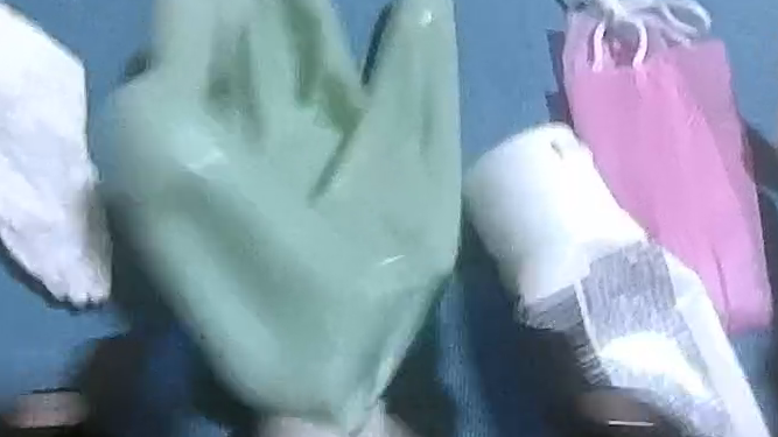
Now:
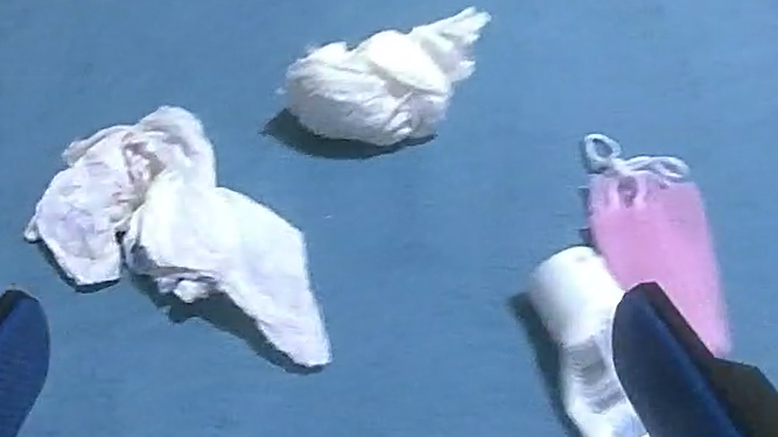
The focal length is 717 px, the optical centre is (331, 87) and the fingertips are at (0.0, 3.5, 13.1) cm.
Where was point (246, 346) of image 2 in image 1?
out of view
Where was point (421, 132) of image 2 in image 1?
out of view
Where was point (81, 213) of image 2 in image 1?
out of view
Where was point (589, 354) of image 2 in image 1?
[561, 321]
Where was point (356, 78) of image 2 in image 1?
out of view
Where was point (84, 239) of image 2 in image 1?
out of view
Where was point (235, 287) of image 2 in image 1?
out of view
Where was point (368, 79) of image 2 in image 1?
out of view
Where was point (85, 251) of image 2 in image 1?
out of view
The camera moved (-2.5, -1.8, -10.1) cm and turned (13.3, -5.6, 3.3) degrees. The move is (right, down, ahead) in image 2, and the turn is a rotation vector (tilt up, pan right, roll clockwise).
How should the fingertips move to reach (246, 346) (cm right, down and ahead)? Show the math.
In image 1: out of view, so can't triangulate
Estimated depth ≈ 22.6 cm
Right of the camera ≈ -2.8 cm
Down from the camera ≈ 8.6 cm
Offset = (right, down, depth) − fingertips = (-2.8, 8.6, 22.6) − (0.0, 3.5, 13.1) = (-2.8, 5.1, 9.5) cm
Between the fingers? no
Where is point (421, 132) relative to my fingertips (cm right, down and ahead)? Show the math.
In image 1: out of view, so can't triangulate
Estimated depth ≈ 30.4 cm
Right of the camera = (x − centre x) × depth ÷ focal length = (421 − 331) × 30.4 ÷ 717 = 3.8 cm
Down from the camera = (y − centre y) × depth ÷ focal length = (132 − 87) × 30.4 ÷ 717 = 1.9 cm
Offset = (right, down, depth) − fingertips = (3.8, 1.9, 30.4) − (0.0, 3.5, 13.1) = (3.8, -1.6, 17.3) cm
Between the fingers? no
